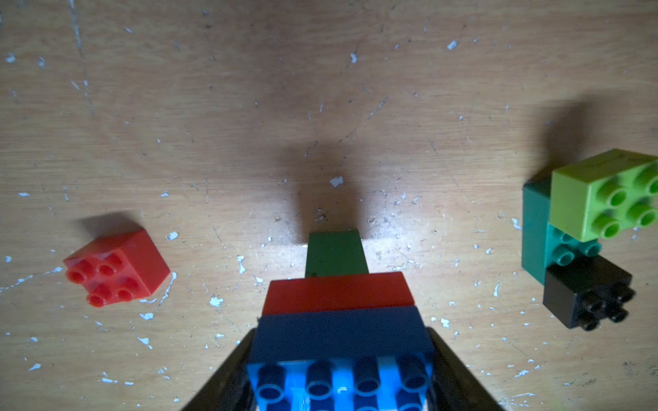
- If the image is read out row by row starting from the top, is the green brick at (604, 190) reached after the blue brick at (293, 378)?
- no
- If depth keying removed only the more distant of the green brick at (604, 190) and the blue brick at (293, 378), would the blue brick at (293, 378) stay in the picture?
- yes
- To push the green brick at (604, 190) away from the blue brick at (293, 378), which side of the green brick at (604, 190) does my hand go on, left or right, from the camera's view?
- left
